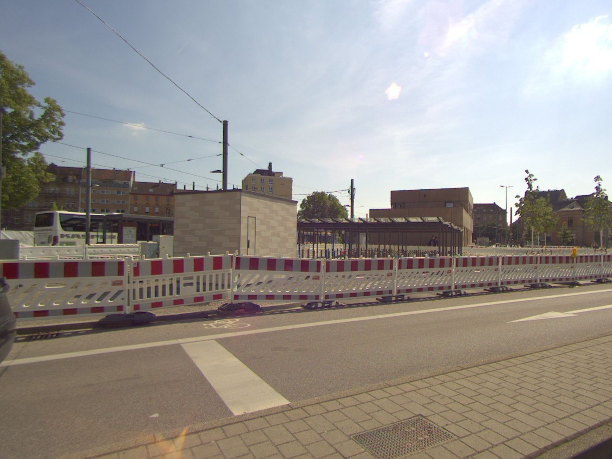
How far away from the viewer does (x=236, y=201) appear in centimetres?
1147

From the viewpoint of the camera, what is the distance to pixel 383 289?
9664 millimetres

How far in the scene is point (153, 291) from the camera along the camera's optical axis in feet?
35.9

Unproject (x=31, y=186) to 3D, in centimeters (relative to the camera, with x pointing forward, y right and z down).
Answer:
(4079, -2928, -445)

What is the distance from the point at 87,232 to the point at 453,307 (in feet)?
89.1

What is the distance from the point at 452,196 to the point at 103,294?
135 ft

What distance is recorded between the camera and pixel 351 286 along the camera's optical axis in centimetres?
1125

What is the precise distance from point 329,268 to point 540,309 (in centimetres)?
449

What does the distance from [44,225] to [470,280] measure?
2688cm

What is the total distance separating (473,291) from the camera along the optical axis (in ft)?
35.8

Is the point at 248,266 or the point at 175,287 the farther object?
the point at 175,287

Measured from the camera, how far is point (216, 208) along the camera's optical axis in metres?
11.8

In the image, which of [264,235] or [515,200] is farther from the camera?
[515,200]

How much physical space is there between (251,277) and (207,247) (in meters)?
1.66

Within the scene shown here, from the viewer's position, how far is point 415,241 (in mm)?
37148

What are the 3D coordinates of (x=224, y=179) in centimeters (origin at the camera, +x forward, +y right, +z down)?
(1879, -406, -237)

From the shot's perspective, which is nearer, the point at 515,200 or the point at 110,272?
the point at 110,272

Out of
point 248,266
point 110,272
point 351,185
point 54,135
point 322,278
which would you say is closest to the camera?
point 110,272

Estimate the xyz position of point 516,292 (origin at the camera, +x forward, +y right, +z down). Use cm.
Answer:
(1057, 593, 170)

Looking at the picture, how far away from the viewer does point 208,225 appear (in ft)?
39.2

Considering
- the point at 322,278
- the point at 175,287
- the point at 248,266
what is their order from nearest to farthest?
the point at 248,266 < the point at 175,287 < the point at 322,278

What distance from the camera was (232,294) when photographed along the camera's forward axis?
25.9 ft

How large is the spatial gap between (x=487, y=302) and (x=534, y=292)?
2.47 metres
